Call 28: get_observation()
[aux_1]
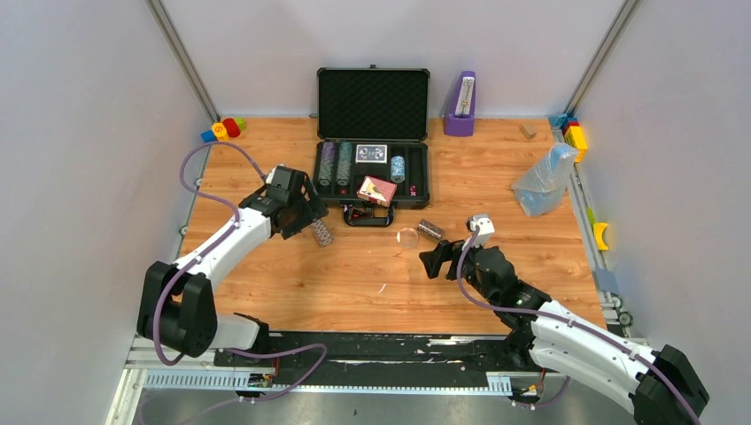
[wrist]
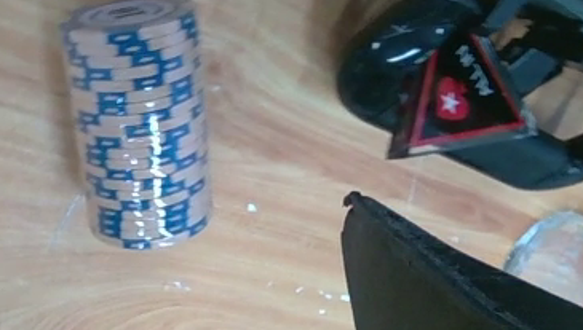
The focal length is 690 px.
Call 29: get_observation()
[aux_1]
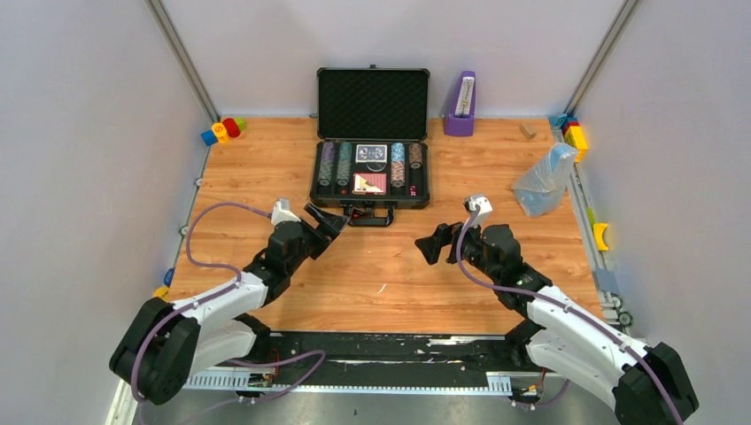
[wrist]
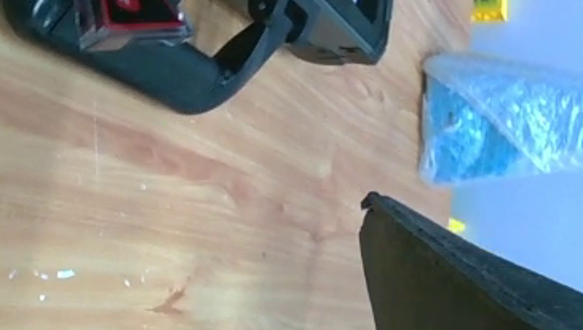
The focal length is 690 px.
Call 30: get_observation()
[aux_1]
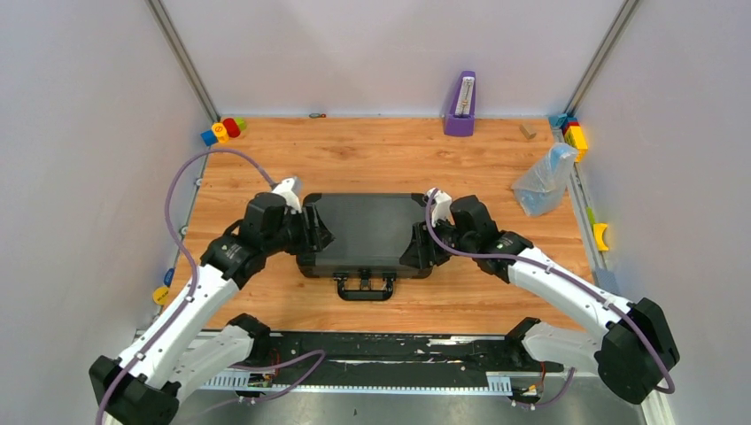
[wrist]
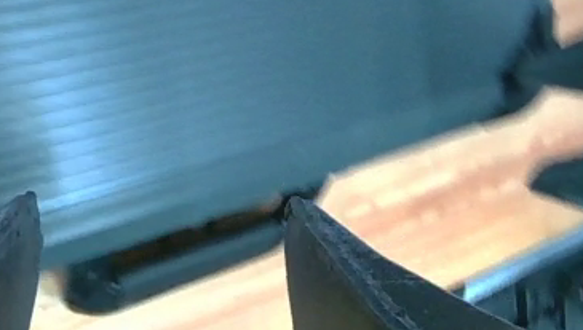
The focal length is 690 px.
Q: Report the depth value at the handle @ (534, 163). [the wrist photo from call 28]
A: I'd say 11.4 inches.
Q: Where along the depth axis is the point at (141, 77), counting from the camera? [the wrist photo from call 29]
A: About 9.8 inches from the camera.
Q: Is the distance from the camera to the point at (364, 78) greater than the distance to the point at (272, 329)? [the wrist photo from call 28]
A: No.
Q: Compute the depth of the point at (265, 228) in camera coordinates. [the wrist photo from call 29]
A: Around 15.4 inches.
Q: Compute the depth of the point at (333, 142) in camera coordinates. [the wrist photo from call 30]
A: I'd estimate 10.3 inches.
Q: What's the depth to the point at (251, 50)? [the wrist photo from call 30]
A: Its depth is about 9.3 inches.
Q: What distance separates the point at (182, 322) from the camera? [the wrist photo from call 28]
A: 10.6 inches or so.
